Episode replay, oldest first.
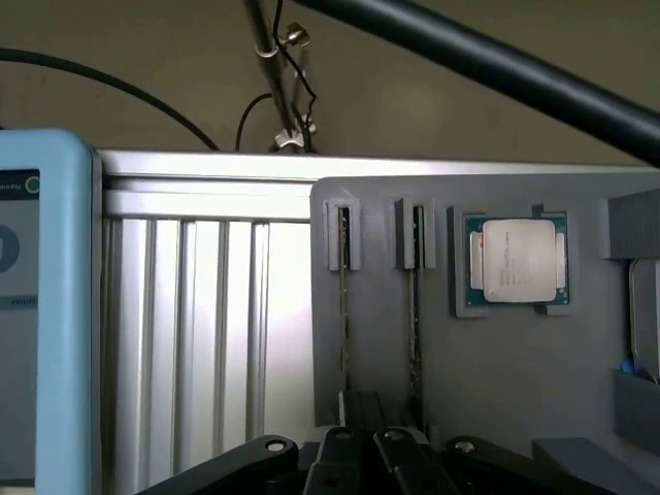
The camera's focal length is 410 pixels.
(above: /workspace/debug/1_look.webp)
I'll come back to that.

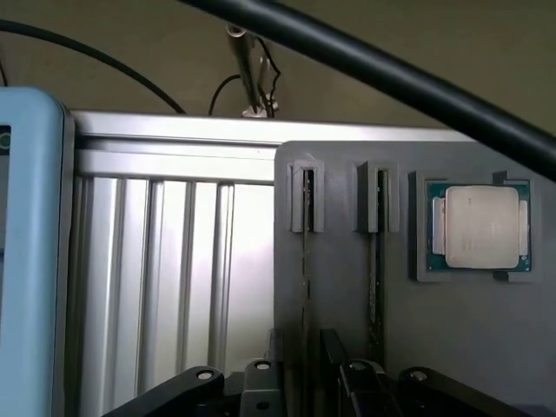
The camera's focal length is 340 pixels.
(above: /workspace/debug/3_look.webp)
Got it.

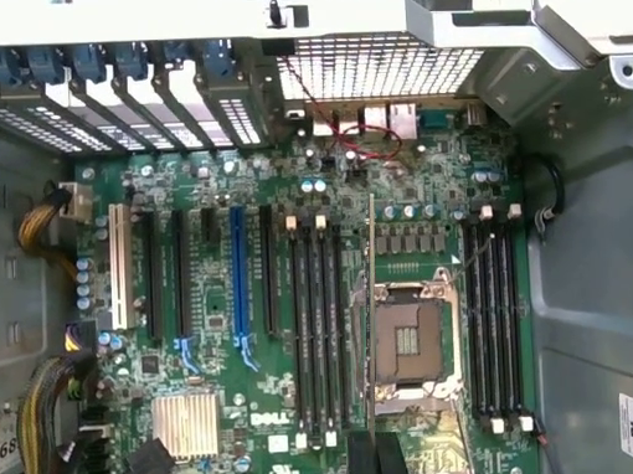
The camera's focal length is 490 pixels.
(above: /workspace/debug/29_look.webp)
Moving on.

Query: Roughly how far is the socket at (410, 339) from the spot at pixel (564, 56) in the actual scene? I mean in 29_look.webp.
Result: 204 mm
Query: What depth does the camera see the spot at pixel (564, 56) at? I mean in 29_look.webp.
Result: 220 mm
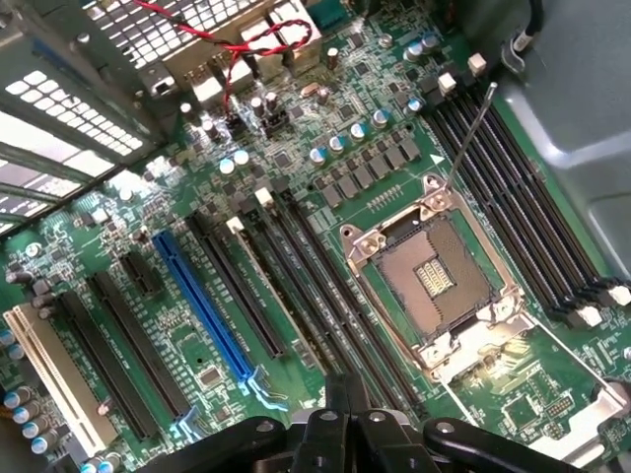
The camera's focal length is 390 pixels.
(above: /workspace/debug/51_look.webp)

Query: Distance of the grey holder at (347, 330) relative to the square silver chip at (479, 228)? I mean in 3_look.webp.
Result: 86 mm
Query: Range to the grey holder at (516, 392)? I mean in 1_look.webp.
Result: 217 mm
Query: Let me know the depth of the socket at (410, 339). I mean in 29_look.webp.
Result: 344 mm
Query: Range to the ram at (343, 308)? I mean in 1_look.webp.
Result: 206 mm
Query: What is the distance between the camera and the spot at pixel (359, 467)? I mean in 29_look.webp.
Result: 109 mm
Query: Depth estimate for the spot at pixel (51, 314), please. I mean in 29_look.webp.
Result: 326 mm
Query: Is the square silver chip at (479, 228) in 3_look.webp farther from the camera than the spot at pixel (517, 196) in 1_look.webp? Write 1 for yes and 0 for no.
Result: 0
